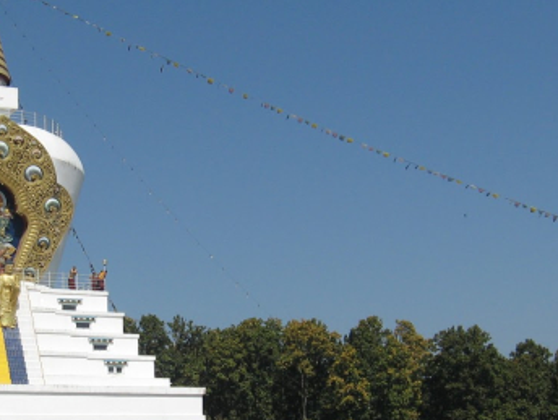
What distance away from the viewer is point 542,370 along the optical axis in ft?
199

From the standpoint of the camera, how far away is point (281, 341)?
56.1 m

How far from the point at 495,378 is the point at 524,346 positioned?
852 cm

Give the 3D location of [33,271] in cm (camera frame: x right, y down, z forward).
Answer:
(-759, 189, 3445)

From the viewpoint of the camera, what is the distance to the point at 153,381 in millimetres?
32879

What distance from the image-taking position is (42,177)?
115 feet

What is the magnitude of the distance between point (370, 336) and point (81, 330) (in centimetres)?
2506

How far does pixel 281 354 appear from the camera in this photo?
55.1 m

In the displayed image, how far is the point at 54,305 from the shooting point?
33918mm

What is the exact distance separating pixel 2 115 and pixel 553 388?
37218mm

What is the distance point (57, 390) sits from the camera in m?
29.9

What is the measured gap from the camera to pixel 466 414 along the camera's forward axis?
55.4 m

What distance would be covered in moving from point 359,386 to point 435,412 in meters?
7.68

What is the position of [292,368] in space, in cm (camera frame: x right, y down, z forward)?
(68, 773, 5493)

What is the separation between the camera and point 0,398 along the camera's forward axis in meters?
29.1

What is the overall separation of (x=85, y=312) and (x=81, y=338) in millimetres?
1189

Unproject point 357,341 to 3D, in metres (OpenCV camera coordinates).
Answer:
(3.92, 6.58, 56.87)
